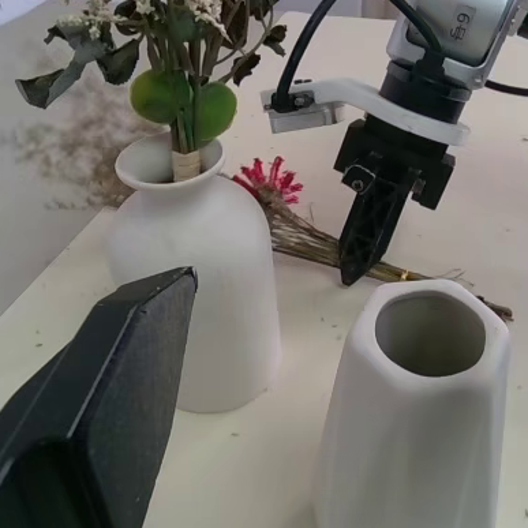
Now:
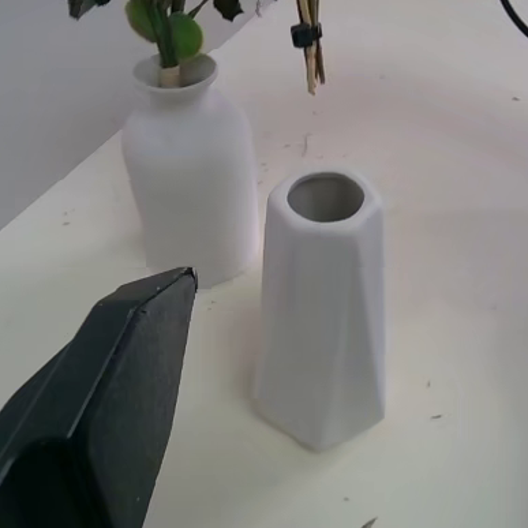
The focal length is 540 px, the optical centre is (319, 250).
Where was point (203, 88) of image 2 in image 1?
[207, 180]
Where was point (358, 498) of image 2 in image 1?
out of view
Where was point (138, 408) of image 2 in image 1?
on the gripper
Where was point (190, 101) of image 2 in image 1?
[192, 197]
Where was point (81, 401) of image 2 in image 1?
on the gripper
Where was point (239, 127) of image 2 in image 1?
[253, 218]
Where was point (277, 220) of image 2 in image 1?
[365, 374]
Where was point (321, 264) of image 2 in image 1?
[434, 430]
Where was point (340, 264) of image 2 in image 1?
[462, 427]
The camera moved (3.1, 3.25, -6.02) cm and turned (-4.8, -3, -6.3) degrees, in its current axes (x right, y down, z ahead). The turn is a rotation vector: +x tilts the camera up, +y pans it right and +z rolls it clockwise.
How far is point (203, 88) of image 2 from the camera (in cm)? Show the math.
In image 1: (207, 180)
Lens distortion: small
Corrected for the turn = (207, 180) rotated by (4.8, 3, 6.3) degrees = (246, 124)
Shift in x = 246 - 203 = 43 px
Pixels from centre = 246 - 319 = -73 px
Depth = (focal length · move right - pixels from centre · move ahead) / shift = (540 · 3.1 - (-73) · (-6.02)) / 43 = (1674 - 439.46) / 43 = 1234.54 / 43 = 28.7 cm
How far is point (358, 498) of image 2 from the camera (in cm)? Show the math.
In image 1: out of view, so can't triangulate
Estimated depth ≈ 25.6 cm
